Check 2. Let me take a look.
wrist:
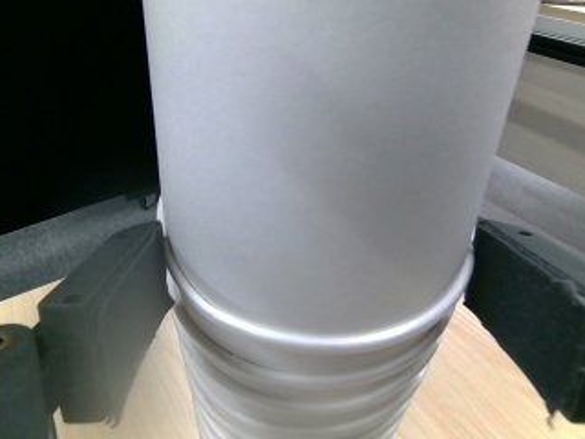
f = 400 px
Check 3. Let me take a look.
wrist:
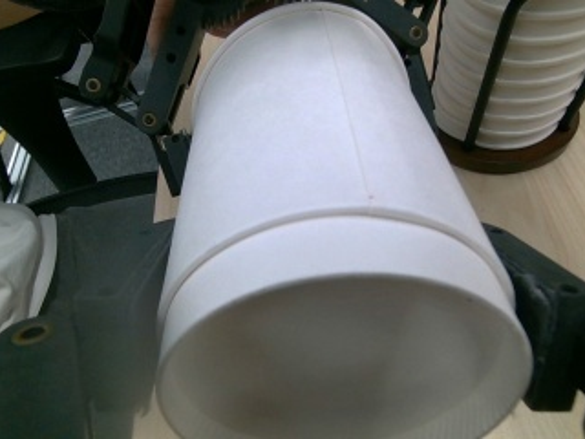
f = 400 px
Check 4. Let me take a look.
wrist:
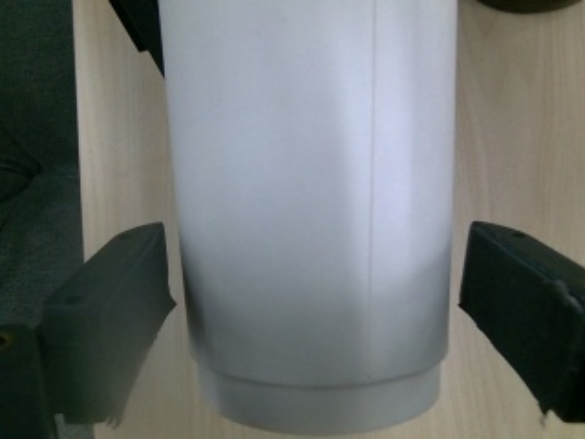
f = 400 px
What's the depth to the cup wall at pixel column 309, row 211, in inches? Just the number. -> 2.9
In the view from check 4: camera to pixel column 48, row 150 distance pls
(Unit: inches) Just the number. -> 12.9
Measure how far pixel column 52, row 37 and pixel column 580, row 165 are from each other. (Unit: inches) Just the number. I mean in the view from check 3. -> 19.4
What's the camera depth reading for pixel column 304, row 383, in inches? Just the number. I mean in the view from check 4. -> 3.5
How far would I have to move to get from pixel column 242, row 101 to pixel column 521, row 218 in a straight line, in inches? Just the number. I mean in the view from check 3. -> 9.2
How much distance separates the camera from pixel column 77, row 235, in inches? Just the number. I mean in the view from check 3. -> 16.1
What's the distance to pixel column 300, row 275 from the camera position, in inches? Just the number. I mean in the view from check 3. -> 2.1
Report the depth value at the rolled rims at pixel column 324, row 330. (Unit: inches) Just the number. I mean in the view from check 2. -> 2.9
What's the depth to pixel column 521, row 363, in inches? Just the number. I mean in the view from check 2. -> 3.2
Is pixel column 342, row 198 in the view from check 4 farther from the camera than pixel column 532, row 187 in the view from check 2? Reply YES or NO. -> NO
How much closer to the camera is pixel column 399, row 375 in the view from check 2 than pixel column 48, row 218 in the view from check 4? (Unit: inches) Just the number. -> 8.5
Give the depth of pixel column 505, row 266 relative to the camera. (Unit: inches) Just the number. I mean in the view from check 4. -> 3.3
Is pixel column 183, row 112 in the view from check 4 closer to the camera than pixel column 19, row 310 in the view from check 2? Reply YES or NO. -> YES
